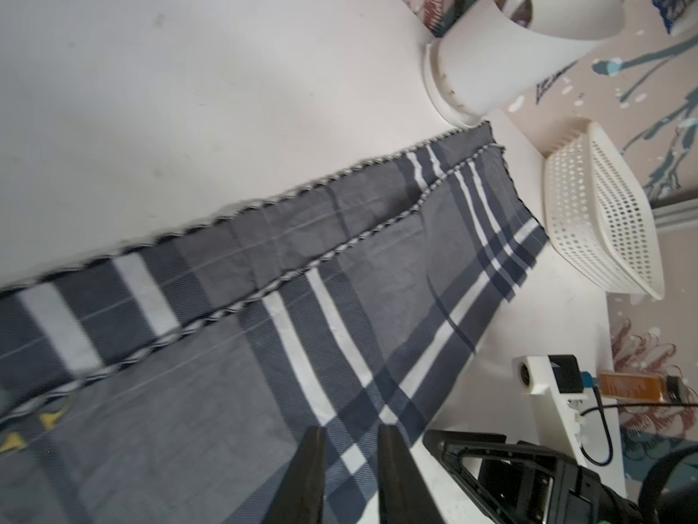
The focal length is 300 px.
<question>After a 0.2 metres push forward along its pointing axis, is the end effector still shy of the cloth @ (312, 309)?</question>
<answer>no</answer>
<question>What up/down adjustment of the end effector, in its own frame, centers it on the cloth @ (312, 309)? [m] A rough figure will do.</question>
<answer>0.05 down</answer>
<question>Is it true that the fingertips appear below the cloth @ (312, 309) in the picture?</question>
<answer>yes</answer>
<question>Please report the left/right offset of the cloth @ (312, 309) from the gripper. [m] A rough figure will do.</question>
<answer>0.04 to the left</answer>
